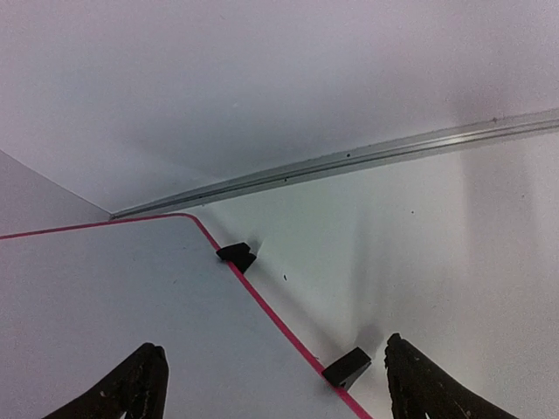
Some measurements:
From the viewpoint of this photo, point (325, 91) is 0.241 m away.
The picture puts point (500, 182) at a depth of 0.172 m.
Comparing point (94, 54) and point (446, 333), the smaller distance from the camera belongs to point (446, 333).
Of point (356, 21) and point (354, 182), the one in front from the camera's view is point (356, 21).
